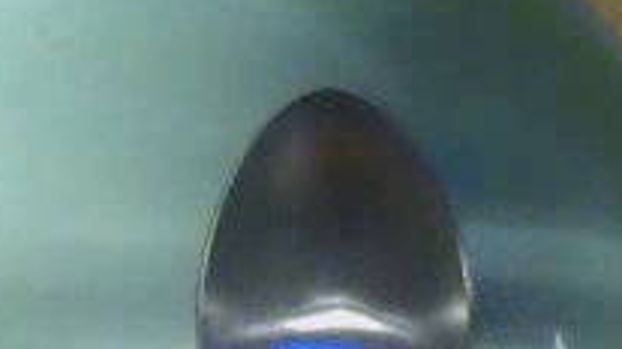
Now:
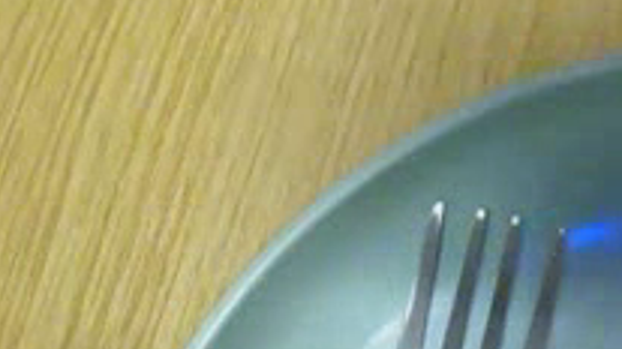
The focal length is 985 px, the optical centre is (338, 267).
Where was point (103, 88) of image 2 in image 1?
out of view
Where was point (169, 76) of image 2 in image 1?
out of view
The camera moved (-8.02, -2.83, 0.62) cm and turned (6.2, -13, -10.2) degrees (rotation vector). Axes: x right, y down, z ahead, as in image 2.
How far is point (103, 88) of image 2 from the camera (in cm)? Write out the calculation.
Same point in image 1: out of view, so can't triangulate
Depth ≈ 20.5 cm
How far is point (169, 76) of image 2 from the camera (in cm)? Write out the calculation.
Same point in image 1: out of view, so can't triangulate
Depth ≈ 20.1 cm
